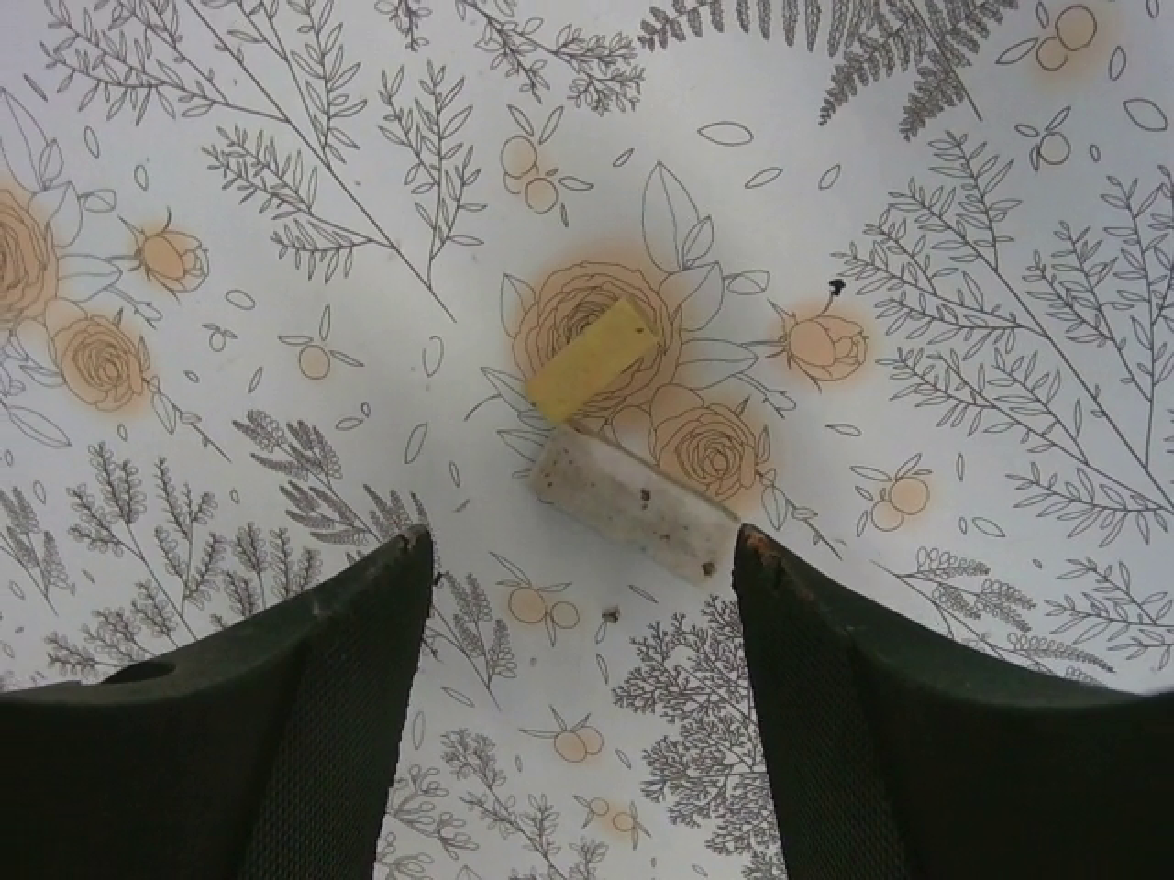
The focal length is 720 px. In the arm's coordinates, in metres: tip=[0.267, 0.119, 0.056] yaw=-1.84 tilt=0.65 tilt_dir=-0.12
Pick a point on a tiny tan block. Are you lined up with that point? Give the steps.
Tiny tan block: pixel (609, 347)
Spot straight below the gripper: (598, 493)
Gap right in the picture ≈ 0.003 m
Gap up in the picture ≈ 0.037 m
Picture right, in the arm's axes = (cos(yaw), sin(yaw)) = (cos(-1.84), sin(-1.84)) = (-0.266, -0.964)
Picture up, in the arm's axes = (-sin(yaw), cos(yaw)) = (0.964, -0.266)
Move = gap right × picture right + gap up × picture up = 0.003 × (-0.266, -0.964) + 0.037 × (0.964, -0.266) = (0.035, -0.013) m
Goal = tip + move = (0.267, 0.119) + (0.035, -0.013) = (0.302, 0.106) m
Distance to move = √(0.035² + (-0.013)²) = 0.037 m
Lined up (within 0.02 m)? 0.037 ≥ 0.02, so no
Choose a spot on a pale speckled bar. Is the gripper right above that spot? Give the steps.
Pale speckled bar: pixel (584, 475)
Spot straight below the gripper: (598, 493)
Gap right in the picture ≈ -0.003 m
Gap up in the picture ≈ 0.004 m
Picture right, in the arm's axes = (cos(yaw), sin(yaw)) = (cos(-1.84), sin(-1.84)) = (-0.266, -0.964)
Picture up, in the arm's axes = (-sin(yaw), cos(yaw)) = (0.964, -0.266)
Move = gap right × picture right + gap up × picture up = -0.003 × (-0.266, -0.964) + 0.004 × (0.964, -0.266) = (0.005, 0.002) m
Goal = tip + move = (0.267, 0.119) + (0.005, 0.002) = (0.272, 0.121) m
Distance to move = √(0.005² + 0.002²) = 0.005 m
Lined up (within 0.02 m)? 0.005 < 0.02, so yes
